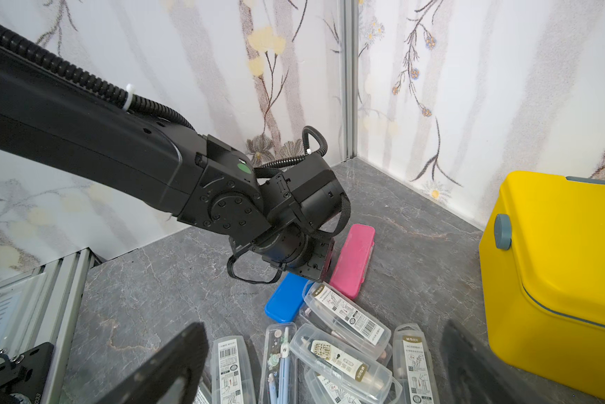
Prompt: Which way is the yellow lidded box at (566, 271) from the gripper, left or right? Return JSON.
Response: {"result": "right"}

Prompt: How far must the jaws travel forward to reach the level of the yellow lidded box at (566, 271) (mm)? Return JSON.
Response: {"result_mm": 118}

